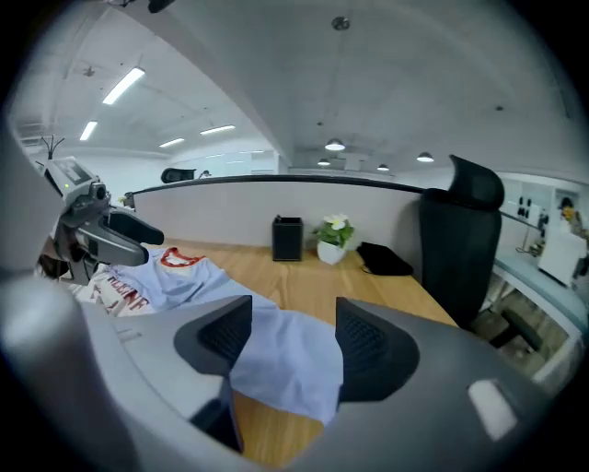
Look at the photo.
Q: i need the depth for the surface at (249,144)
No need to be exact. Spell it out.
A: Four hundred forty-six centimetres
Q: Which is further into the scene, the surface at (199,169) or the surface at (298,191)?
A: The surface at (199,169)
Q: Compare the depth of the surface at (265,257) and the surface at (337,279). Which is farther?
A: The surface at (265,257)
